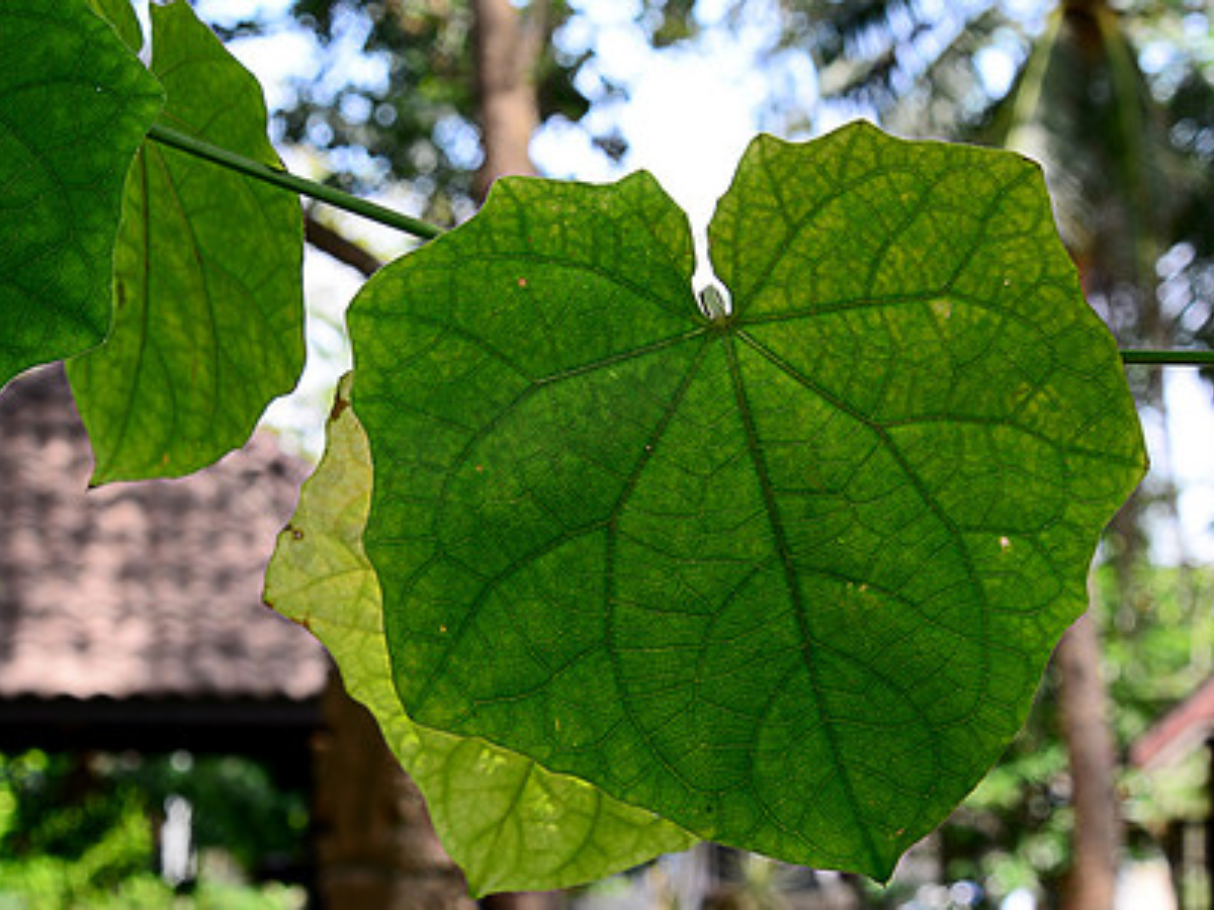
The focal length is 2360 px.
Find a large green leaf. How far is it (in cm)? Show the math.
Pixel: (745, 483)
Endpoints: (368, 532), (1139, 435)
Span in pixels = √((1139 − 368)² + (532 − 435)²) = 777 px
True span ≈ 11.8 cm
Depth = focal length × true span ÷ span in pixels = 2360 × 11.8 ÷ 777 = 35.8 cm
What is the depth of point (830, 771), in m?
0.353
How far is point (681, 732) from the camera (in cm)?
35.2
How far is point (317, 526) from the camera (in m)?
0.440
